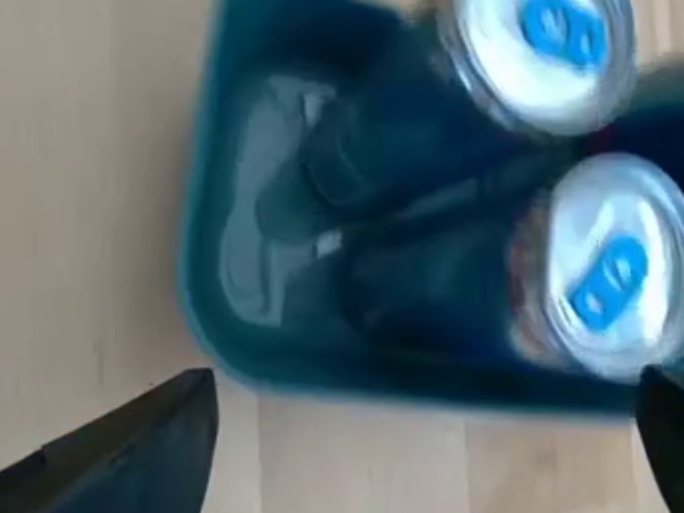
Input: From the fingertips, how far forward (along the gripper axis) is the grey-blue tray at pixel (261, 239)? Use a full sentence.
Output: Along the gripper's pointing direction, the grey-blue tray at pixel (261, 239) lies ahead of the fingertips by 160 mm.
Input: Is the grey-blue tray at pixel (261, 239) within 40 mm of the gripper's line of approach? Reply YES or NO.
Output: NO
